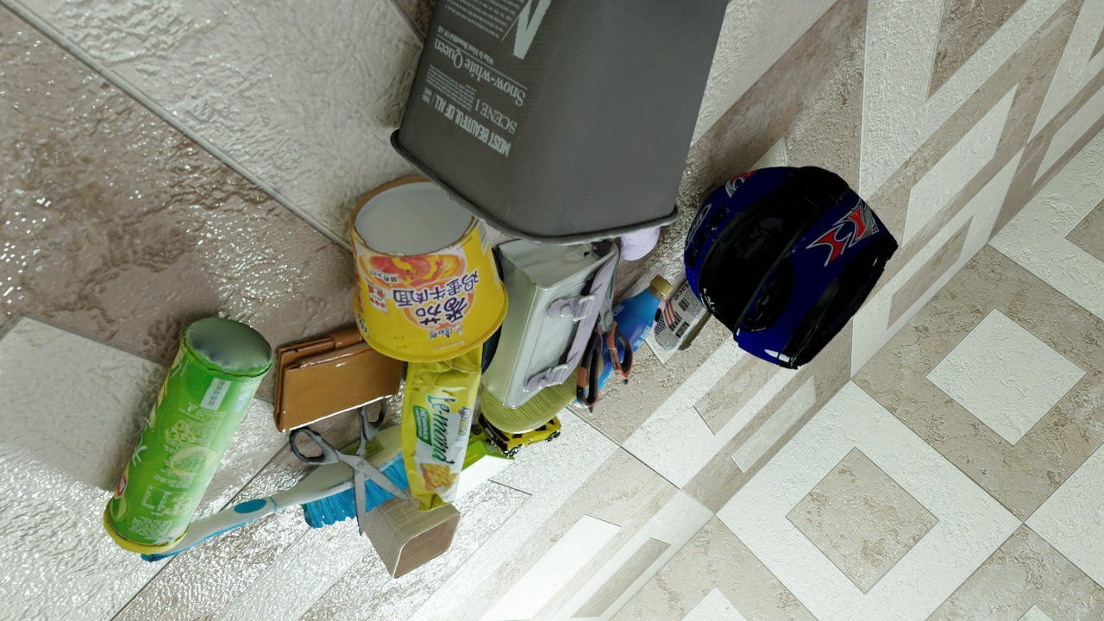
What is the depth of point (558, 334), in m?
0.88
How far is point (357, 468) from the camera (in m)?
0.86
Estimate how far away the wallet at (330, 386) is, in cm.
78.8
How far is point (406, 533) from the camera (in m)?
0.95
